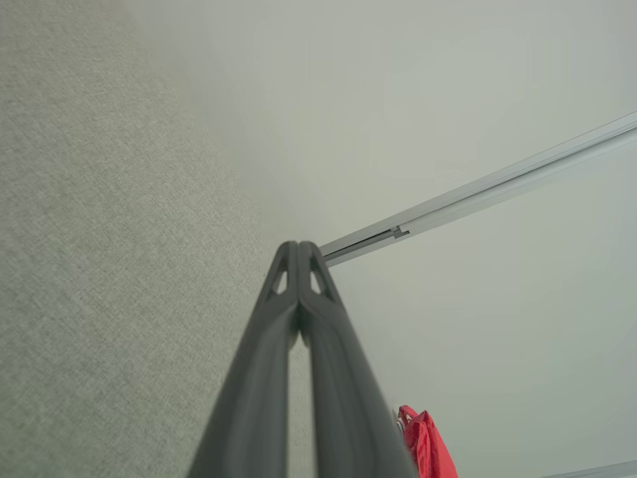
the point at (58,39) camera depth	8.8 inches.
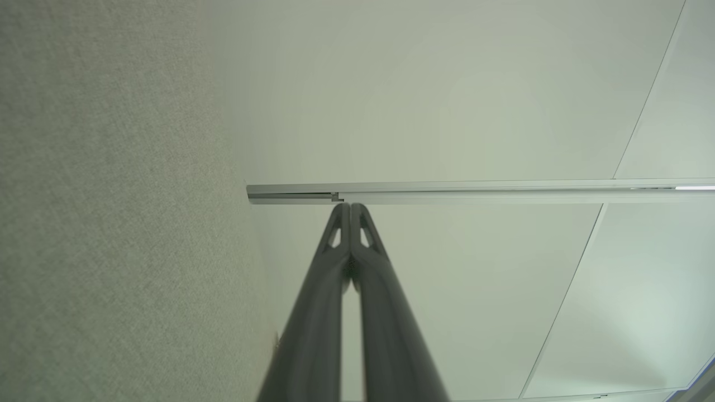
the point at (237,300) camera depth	14.0 inches.
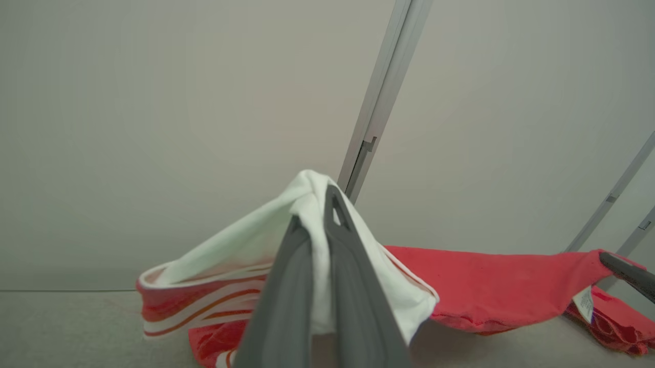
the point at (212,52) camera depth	13.3 inches.
